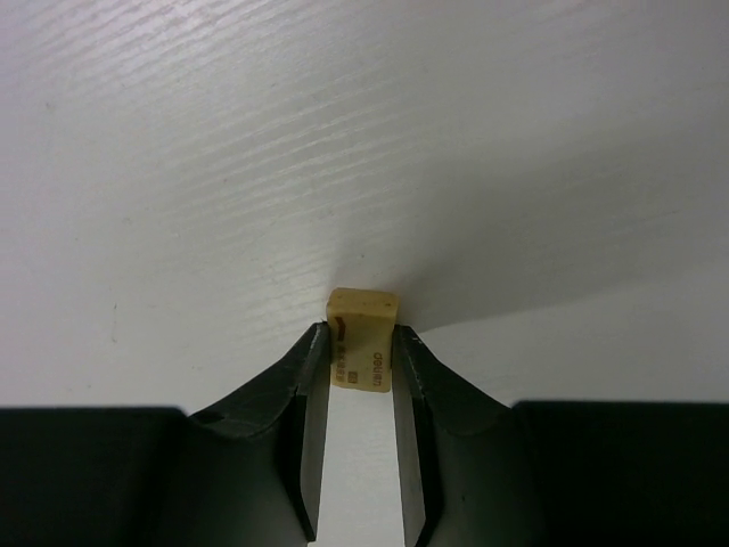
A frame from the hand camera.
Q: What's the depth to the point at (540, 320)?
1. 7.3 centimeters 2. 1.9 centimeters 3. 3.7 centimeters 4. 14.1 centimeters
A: 4.
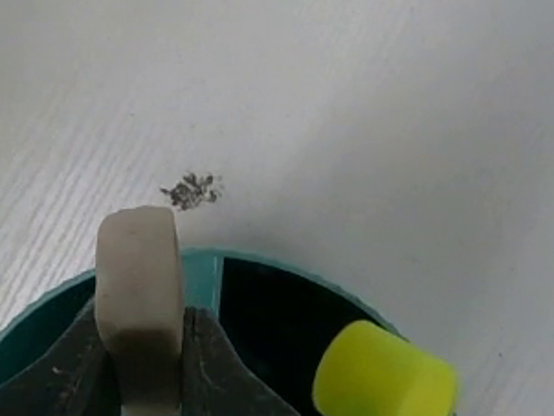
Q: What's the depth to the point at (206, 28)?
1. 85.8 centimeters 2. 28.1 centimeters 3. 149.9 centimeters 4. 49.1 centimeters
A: 2.
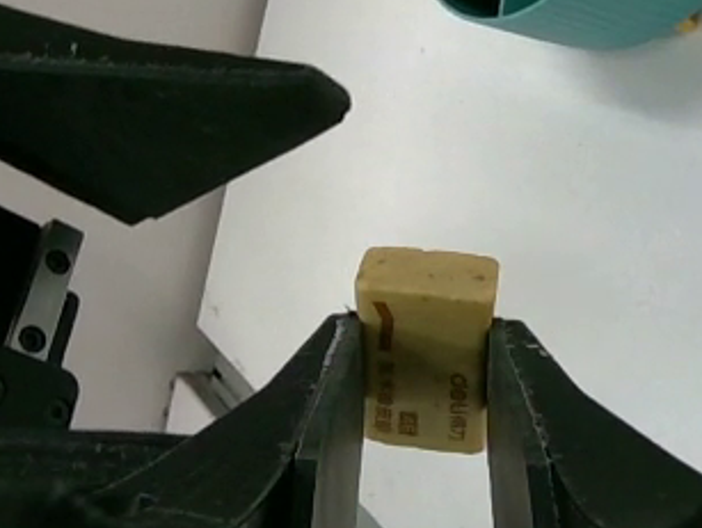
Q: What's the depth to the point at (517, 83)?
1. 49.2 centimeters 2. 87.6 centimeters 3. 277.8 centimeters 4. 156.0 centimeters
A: 1.
